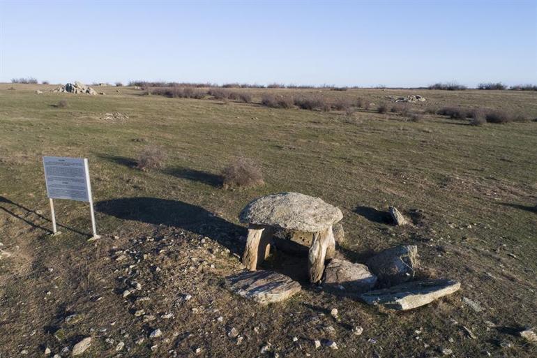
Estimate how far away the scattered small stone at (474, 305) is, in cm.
645.5
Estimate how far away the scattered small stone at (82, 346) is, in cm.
506.6
